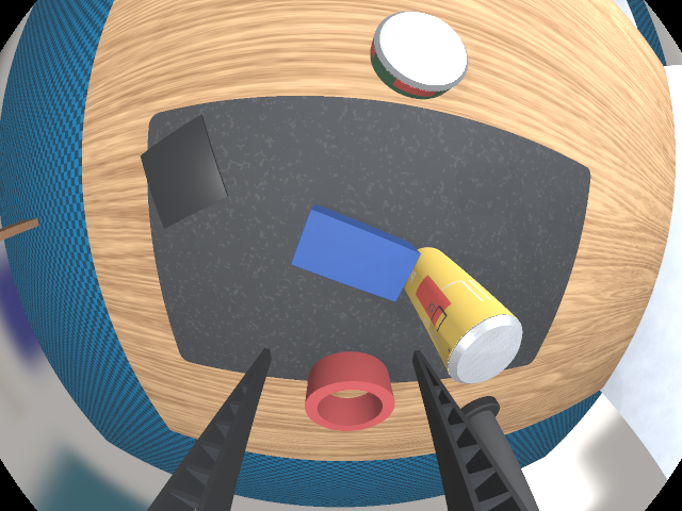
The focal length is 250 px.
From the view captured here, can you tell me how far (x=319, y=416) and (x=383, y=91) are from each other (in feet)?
1.164

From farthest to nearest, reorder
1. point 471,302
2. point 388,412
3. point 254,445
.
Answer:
point 254,445 > point 388,412 > point 471,302

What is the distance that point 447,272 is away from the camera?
174mm

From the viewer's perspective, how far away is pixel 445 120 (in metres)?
0.195

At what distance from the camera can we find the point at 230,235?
0.229 meters

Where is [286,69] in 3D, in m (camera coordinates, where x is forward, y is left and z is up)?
(0.178, 0.050, 0.171)

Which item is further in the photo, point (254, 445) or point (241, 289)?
point (254, 445)

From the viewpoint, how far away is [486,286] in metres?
0.253

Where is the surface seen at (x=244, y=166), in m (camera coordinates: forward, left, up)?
(0.207, 0.090, 0.083)

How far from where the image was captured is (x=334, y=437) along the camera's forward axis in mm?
344

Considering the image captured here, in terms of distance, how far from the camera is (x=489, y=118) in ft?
0.631

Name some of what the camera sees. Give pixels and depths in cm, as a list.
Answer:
- tile [183, 172]: 20.4 cm
- block [354, 253]: 19.9 cm
- can [463, 318]: 12.5 cm

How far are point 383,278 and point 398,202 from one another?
0.072 meters

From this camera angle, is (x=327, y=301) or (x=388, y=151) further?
(x=327, y=301)

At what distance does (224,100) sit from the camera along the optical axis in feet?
0.606

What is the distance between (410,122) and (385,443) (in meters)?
0.493

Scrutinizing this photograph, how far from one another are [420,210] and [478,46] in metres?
0.200

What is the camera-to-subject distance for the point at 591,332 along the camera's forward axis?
0.986 ft
